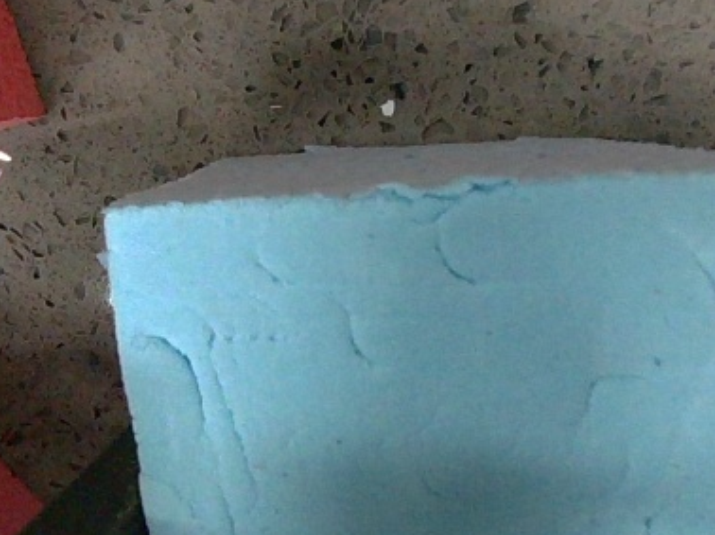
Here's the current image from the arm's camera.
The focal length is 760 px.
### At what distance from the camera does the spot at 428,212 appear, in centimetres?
approximately 6.2 centimetres

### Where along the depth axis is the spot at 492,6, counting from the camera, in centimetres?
approximately 11.4 centimetres

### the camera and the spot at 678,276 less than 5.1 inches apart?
yep

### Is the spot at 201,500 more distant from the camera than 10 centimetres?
nope

